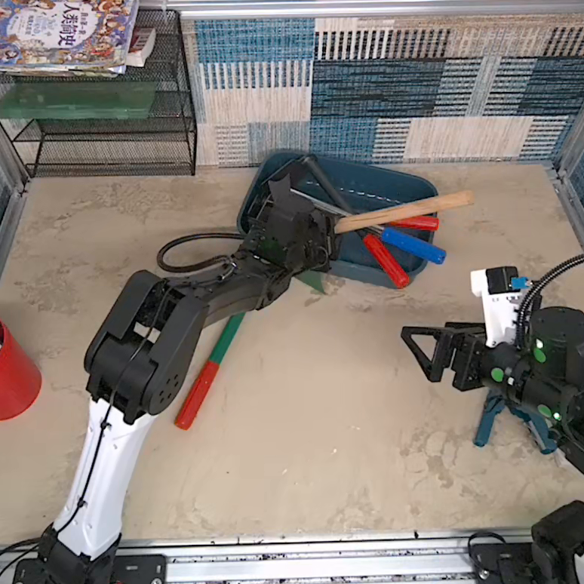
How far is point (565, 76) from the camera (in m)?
1.108
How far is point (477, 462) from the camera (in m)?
0.852
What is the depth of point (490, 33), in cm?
103.9
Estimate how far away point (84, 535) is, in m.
0.630
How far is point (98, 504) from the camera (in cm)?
62.0
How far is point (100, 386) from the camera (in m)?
0.599
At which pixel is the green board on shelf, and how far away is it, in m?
(104, 101), 1.024 m
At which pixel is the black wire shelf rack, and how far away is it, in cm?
(137, 122), 117.3 cm
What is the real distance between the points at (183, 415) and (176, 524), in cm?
14.8
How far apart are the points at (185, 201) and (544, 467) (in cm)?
79.1
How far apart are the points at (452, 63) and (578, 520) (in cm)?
77.5
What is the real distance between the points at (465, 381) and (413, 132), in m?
0.679
